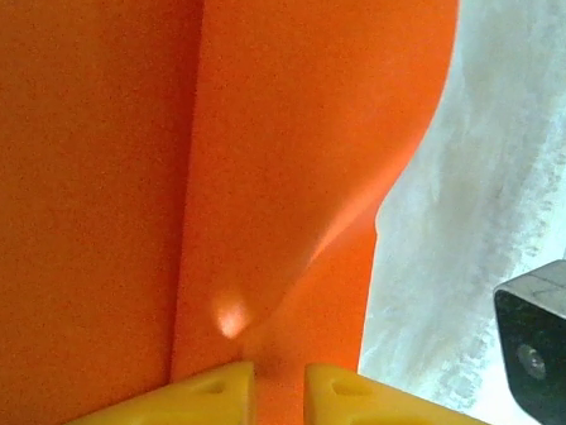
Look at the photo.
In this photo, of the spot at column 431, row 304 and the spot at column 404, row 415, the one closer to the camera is the spot at column 404, row 415.
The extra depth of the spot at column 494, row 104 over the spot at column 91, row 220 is 0.124 m.
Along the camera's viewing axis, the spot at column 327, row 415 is 0.070 m out.
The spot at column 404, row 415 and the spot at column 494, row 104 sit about 0.147 m from each other.
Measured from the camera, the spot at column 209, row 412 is 0.071 m away.
